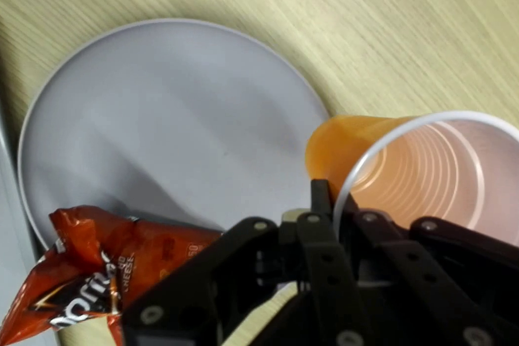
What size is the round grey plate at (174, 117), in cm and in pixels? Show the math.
Physical size ≈ 24.2 cm
Opposite edges: (20, 140), (326, 112)
Size in the image = √((326 − 20)² + (140 − 112)²) = 307 px
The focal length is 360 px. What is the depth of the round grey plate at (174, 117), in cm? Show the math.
Distance = focal length × physical size ÷ size in the image = 360 × 24.2 ÷ 307 = 28.4 cm
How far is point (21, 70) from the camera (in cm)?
28.1
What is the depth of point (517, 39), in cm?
29.2
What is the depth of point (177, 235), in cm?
30.5
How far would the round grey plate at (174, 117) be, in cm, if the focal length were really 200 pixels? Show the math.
Distance = focal length × physical size ÷ size in the image = 200 × 24.2 ÷ 307 = 15.8 cm
